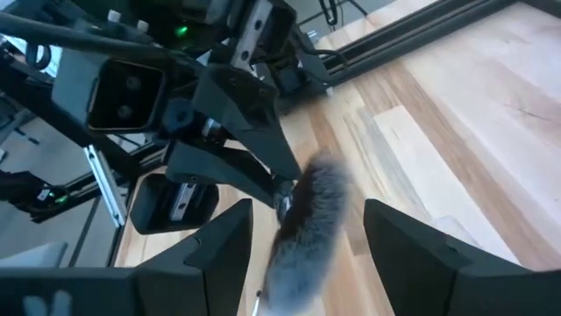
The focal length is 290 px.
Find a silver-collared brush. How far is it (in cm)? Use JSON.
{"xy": [304, 242], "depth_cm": 10.2}
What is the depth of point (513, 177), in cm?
27.6
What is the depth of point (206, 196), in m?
0.23
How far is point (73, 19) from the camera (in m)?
0.18
